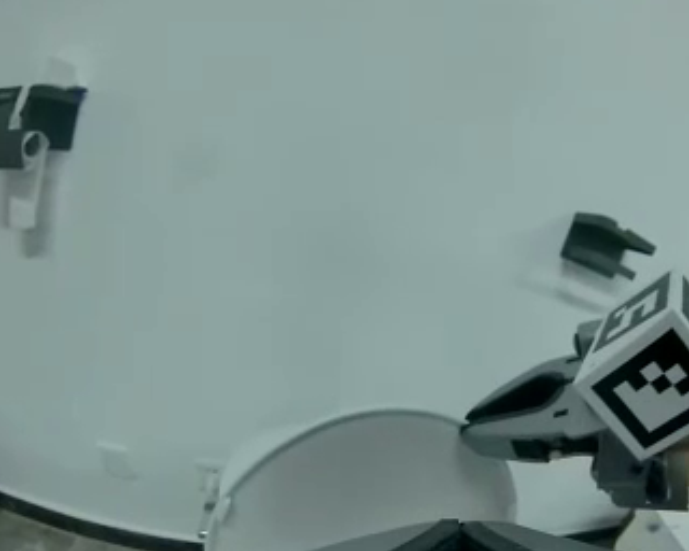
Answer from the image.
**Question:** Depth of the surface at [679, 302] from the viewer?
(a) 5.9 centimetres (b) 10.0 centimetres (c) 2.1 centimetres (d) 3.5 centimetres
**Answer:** (b) 10.0 centimetres

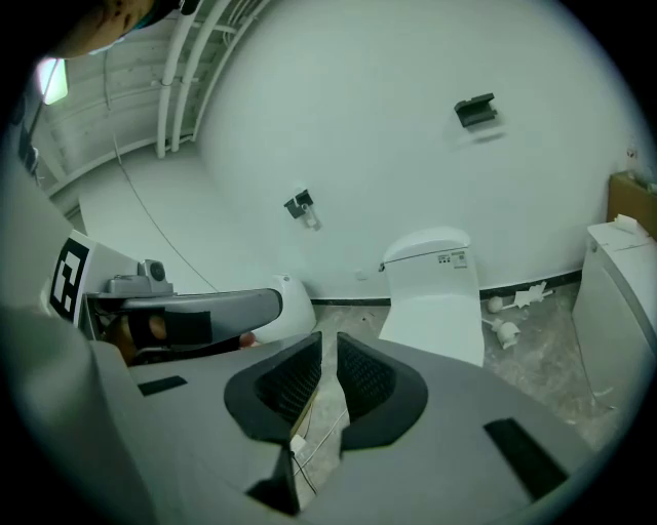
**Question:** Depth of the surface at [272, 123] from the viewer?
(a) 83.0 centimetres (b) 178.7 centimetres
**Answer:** (a) 83.0 centimetres

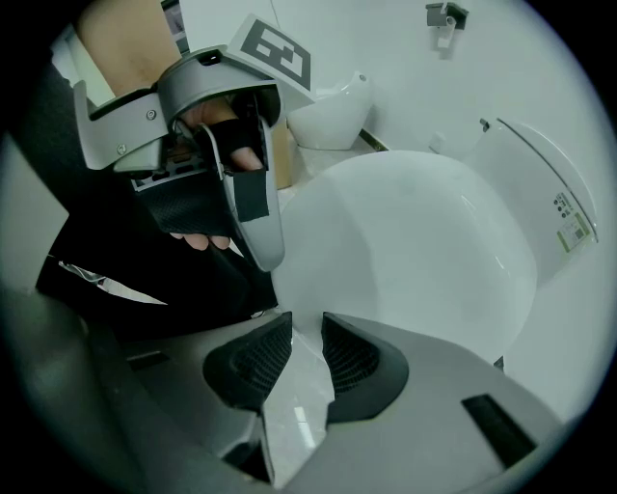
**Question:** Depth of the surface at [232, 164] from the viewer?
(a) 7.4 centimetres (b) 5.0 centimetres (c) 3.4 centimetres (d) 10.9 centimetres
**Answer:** (a) 7.4 centimetres

